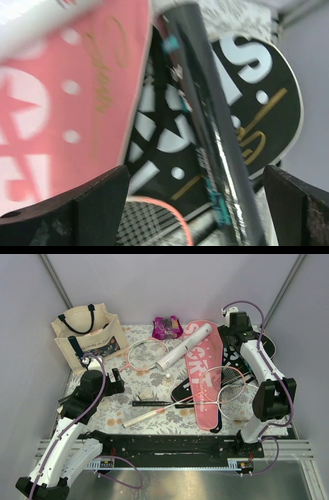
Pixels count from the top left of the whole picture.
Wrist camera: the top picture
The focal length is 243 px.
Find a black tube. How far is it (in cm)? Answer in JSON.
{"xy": [216, 144], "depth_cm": 32.8}
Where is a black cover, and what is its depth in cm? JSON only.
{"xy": [268, 94], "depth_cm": 43.3}
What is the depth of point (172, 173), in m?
0.361
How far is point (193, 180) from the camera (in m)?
0.374
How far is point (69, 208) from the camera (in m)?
0.083
